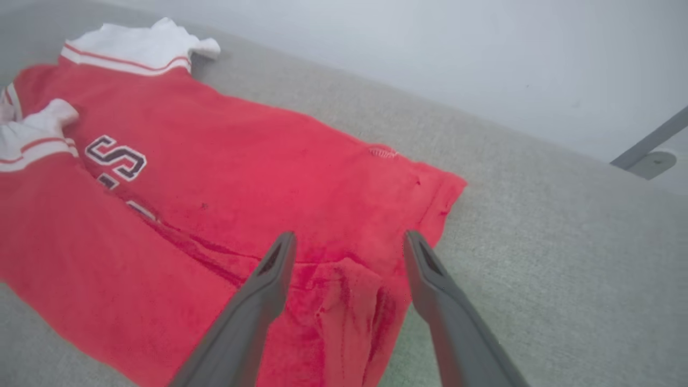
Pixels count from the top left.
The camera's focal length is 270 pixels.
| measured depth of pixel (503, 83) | 38.4 cm |
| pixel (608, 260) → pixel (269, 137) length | 28.7 cm |
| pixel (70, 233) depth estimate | 17.0 cm |
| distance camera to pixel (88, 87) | 25.4 cm |
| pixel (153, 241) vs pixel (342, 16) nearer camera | pixel (153, 241) |
